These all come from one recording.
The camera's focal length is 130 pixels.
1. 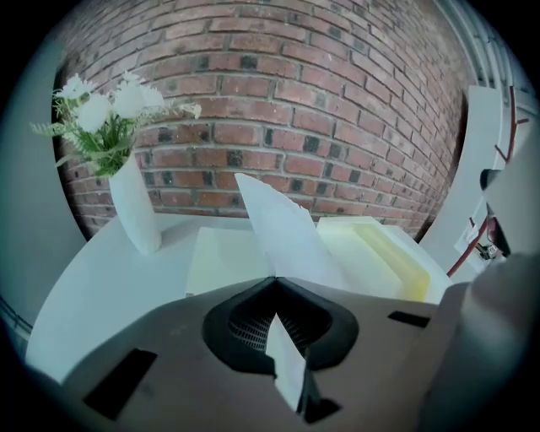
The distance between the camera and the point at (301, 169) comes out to 33 centimeters.
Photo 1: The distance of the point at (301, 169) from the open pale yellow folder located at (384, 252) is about 33 centimeters.
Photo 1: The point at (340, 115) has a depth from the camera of 26 centimeters.
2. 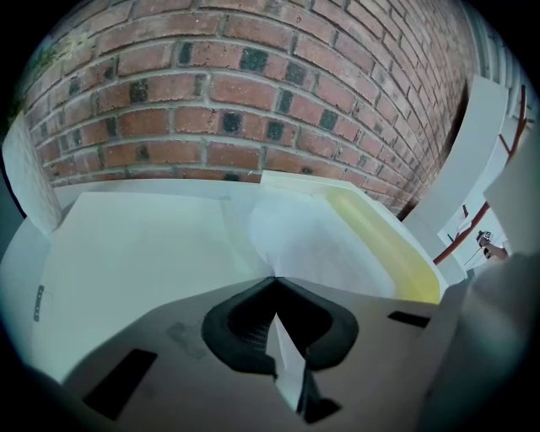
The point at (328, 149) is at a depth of 27 centimeters.
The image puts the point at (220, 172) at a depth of 25 centimeters.
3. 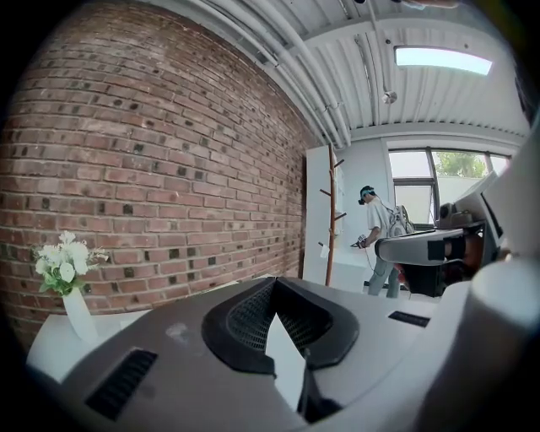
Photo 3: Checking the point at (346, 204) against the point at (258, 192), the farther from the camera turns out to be the point at (346, 204).
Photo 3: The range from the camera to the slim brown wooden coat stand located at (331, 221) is 83 centimeters.
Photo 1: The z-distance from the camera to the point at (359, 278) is 23 centimeters.
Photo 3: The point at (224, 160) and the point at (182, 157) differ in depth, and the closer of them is the point at (182, 157).
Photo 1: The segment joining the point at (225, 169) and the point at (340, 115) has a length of 34 centimeters.
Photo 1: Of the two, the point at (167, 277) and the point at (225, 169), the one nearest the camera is the point at (167, 277).
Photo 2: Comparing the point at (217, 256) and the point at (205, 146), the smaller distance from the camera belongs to the point at (217, 256).
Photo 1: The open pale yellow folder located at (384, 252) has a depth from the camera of 28 centimeters.
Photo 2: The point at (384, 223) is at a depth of 18 centimeters.
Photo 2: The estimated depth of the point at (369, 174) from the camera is 36 centimeters.
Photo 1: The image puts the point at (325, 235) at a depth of 34 centimeters.
